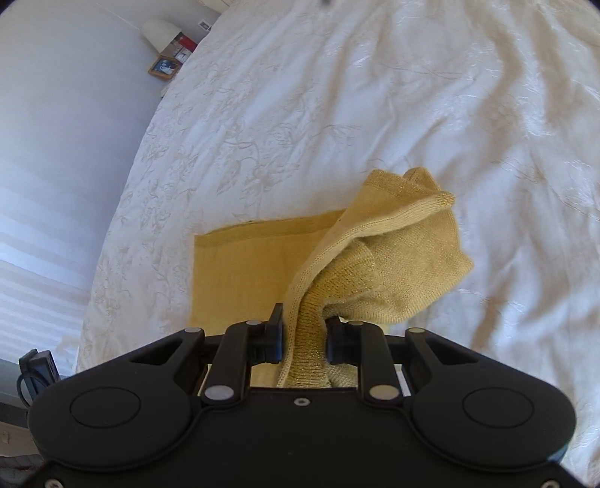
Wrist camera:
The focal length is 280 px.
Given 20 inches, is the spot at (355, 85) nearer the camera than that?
yes
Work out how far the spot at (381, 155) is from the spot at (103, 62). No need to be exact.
roughly 72 inches
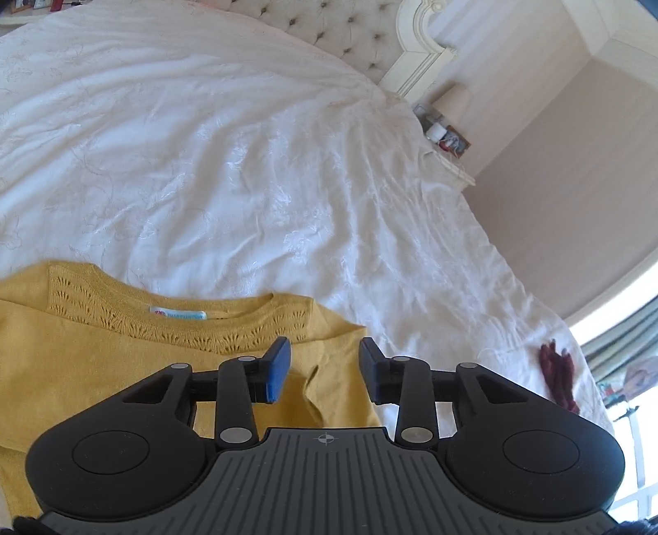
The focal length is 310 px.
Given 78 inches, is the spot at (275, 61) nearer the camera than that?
yes
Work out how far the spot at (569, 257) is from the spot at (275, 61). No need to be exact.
roughly 65 inches
